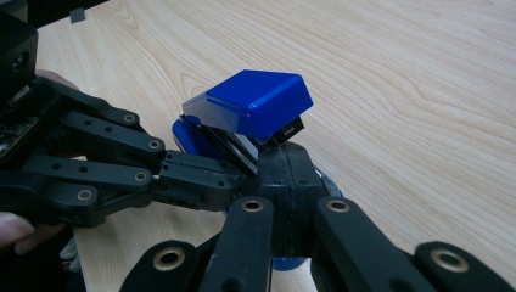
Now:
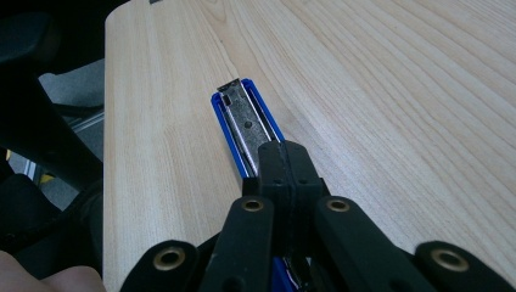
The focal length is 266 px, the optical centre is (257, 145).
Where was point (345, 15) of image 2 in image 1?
[217, 17]
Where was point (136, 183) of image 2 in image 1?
hidden
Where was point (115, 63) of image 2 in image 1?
[45, 62]
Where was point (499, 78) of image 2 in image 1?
[293, 34]
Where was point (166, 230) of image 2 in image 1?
hidden
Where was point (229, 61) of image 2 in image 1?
[143, 48]
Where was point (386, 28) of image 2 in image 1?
[240, 20]
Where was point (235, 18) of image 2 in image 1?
[145, 26]
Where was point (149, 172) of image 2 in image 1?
hidden
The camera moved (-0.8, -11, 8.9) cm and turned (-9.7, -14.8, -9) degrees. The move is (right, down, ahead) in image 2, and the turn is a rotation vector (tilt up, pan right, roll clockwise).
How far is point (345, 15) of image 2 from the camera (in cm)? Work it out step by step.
In image 1: (217, 17)
Lens distortion: small
Corrected for the turn = (217, 17) rotated by (9.7, 14.8, 9) degrees = (312, -45)
Parallax in y = -45 − 15 = -60 px
Pixels from centre = -45 − 145 = -190 px
Depth = (focal length × move down − pixels from centre × move ahead) / parallax = (266 × (-11) − (-190) × 8.9) / (-60) = (-2926 − (-1691)) / (-60) = -1235 / (-60) = 20.6 cm
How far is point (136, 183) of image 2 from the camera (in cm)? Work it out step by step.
In image 1: hidden, so can't triangulate
Depth ≈ 17.6 cm
